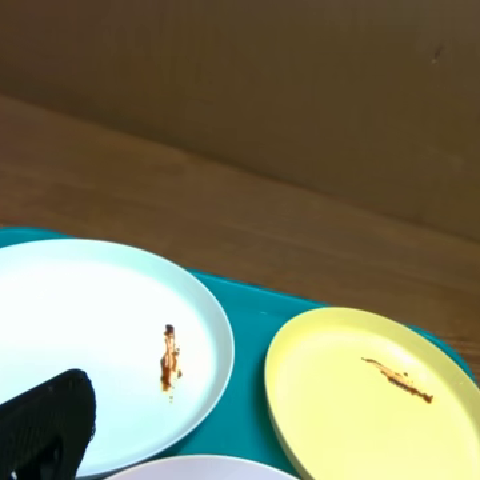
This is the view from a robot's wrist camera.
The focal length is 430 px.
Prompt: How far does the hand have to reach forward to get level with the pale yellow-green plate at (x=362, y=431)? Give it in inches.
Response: 5

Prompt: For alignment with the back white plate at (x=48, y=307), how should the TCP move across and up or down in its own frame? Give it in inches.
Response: 7 left; 4 down

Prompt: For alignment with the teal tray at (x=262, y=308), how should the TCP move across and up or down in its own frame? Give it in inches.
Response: 1 left; 5 down

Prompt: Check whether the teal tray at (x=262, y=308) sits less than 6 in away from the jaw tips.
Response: nope

